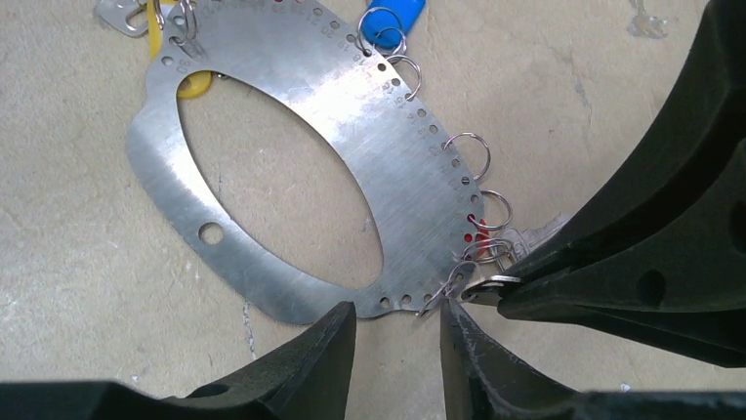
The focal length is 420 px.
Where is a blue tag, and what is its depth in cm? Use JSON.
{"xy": [395, 20], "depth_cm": 20.8}
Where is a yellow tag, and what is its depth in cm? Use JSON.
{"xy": [192, 86], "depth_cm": 17.4}
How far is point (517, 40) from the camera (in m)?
0.235
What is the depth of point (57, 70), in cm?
16.0
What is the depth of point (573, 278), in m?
0.119
